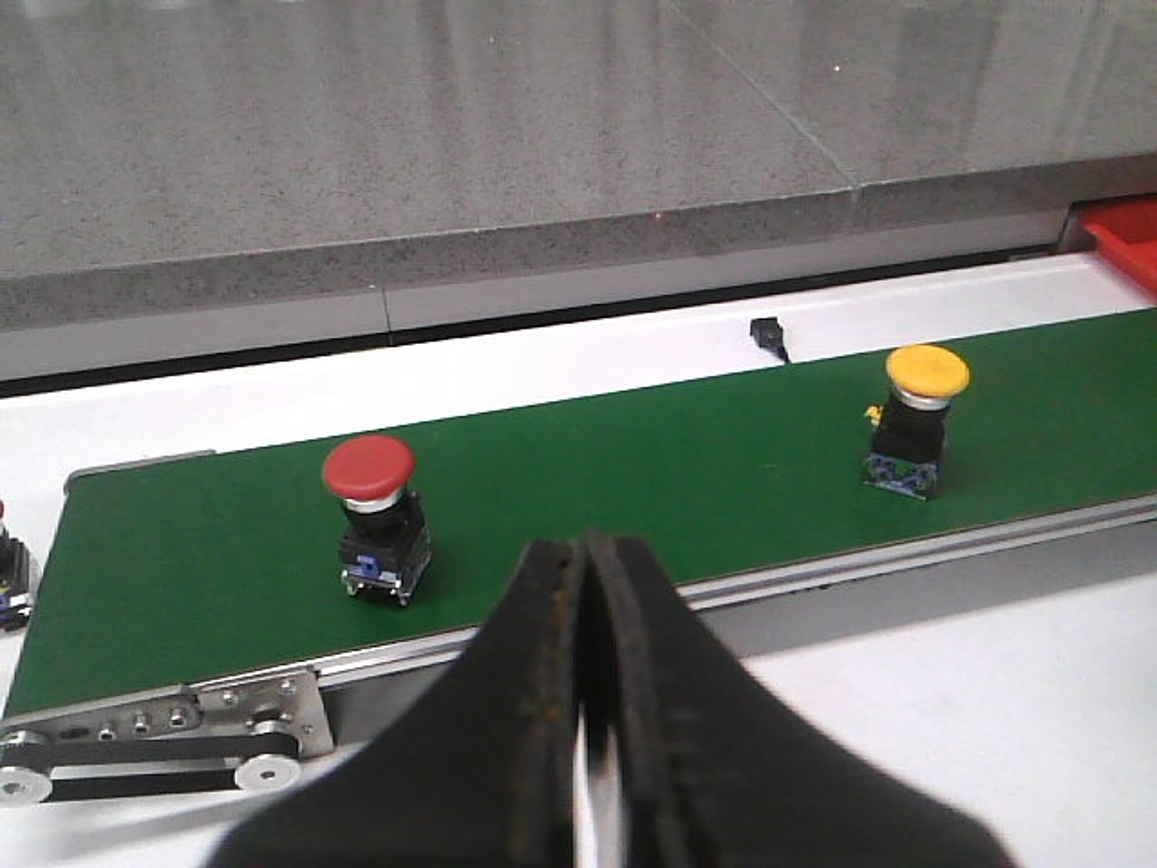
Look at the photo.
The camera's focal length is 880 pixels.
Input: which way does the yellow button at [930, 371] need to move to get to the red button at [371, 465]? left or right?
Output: left
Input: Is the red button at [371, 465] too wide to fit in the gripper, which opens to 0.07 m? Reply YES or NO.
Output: NO
